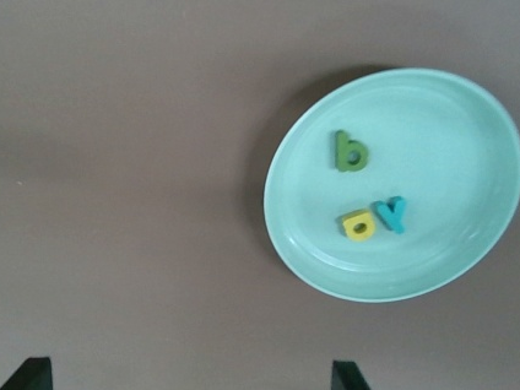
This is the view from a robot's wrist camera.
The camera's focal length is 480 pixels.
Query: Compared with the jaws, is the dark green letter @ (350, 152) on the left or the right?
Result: right
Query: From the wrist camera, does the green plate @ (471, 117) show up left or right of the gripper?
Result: right
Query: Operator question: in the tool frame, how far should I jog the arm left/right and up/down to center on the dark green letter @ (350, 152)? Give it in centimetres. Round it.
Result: right 11 / up 7
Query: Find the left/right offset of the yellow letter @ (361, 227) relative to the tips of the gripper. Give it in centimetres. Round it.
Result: right 13
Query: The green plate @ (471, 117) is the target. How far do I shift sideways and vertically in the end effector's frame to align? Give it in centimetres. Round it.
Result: right 19 / up 10
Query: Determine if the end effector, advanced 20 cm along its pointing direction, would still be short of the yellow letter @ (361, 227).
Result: yes
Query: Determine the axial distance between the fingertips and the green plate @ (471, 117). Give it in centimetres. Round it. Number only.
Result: 20
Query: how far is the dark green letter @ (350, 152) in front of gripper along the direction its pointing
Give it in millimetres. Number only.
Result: 215
